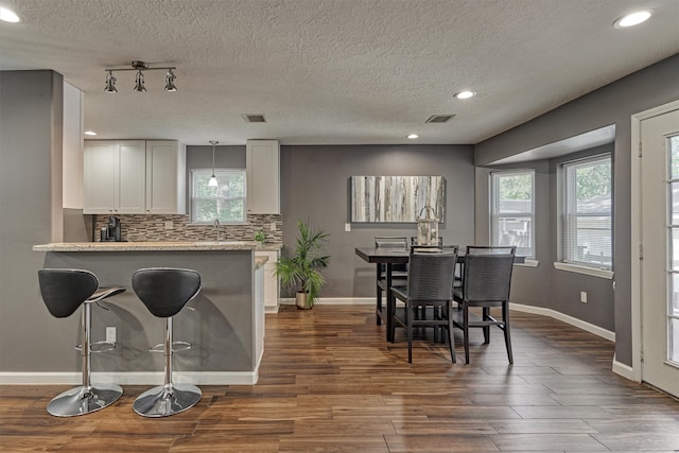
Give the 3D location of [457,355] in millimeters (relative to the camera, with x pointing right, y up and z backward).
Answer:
(1050, -1149, -3312)

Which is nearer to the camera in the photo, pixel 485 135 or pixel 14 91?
pixel 14 91

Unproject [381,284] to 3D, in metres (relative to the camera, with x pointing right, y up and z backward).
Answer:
(0.46, -0.64, -4.06)

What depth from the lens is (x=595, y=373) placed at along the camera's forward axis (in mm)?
2918

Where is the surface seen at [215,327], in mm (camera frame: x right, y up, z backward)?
(-907, -740, -2740)

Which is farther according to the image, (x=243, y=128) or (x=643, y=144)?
(x=243, y=128)

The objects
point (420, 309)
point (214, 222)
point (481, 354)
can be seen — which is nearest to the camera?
point (481, 354)

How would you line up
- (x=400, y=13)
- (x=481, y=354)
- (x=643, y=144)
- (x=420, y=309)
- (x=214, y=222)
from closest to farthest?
(x=400, y=13) < (x=643, y=144) < (x=481, y=354) < (x=420, y=309) < (x=214, y=222)

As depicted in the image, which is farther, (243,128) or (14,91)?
(243,128)

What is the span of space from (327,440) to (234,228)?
3861 millimetres

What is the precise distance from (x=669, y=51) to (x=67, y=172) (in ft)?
14.4

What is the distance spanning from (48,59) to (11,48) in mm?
206

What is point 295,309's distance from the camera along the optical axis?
5.09 metres

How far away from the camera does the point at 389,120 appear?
4.11 m

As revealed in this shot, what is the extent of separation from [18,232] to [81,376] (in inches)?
45.1

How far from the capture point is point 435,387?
8.79 ft

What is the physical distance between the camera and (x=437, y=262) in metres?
3.18

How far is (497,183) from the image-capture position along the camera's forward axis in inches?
209

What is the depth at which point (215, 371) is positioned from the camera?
273 centimetres

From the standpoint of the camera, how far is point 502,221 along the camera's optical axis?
5.22 meters

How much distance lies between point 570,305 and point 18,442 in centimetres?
500

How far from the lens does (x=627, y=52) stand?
2463 millimetres

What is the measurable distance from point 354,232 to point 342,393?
3048 mm
